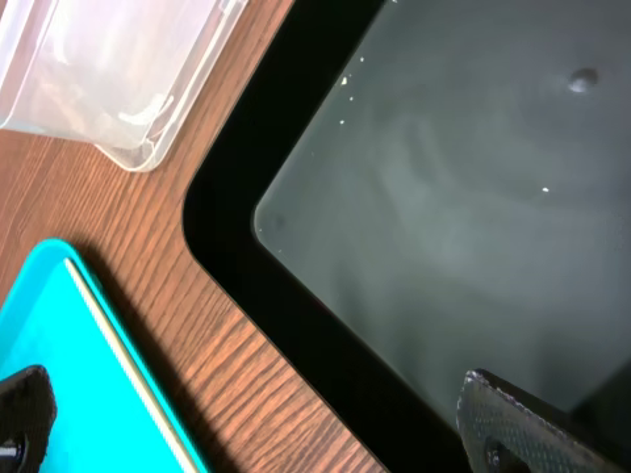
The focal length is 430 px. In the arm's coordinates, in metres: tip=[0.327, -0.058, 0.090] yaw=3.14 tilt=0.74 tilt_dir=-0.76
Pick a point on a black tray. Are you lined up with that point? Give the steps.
Black tray: at (468, 197)
Spot straight below the gripper: (387, 329)
Error right in the picture ≈ 0.032 m
Error up in the picture ≈ 0.053 m
Picture right, in the arm's axes = (cos(yaw), sin(yaw)) = (cos(3.14), sin(3.14)) = (-1.000, 0.002)
Picture up, in the arm's axes = (-sin(yaw), cos(yaw)) = (-0.002, -1.000)
Move = error right × picture right + error up × picture up = 0.032 × (-1.000, 0.002) + 0.053 × (-0.002, -1.000) = (-0.032, -0.053) m
Target = tip + move = (0.327, -0.058) + (-0.032, -0.053) = (0.295, -0.111) m
Length of the move = √((-0.032)² + (-0.053)²) = 0.062 m
Lined up (within 0.02 m)? 0.062 ≥ 0.02, so no
